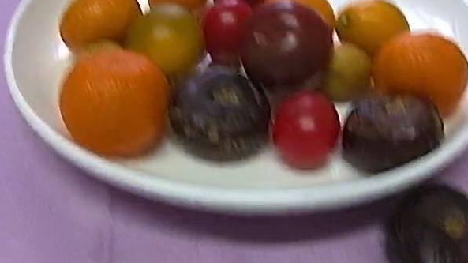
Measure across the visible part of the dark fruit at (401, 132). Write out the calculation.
Actual size: about 4.0 cm
Edge pixels: (344, 134), (443, 132)
Size in the image = sqrt((443 - 344)^2 + (134 - 132)^2) = 99 px
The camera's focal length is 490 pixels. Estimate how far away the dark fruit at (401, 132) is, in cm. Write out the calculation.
Depth = focal length * actual size / size in the image = 490 * 4.0 / 99 = 19.8 cm
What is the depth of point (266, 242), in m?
0.187
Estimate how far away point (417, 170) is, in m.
0.167
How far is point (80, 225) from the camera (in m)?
0.188
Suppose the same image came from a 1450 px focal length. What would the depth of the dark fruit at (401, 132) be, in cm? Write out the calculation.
Depth = focal length * actual size / size in the image = 1450 * 4.0 / 99 = 58.6 cm
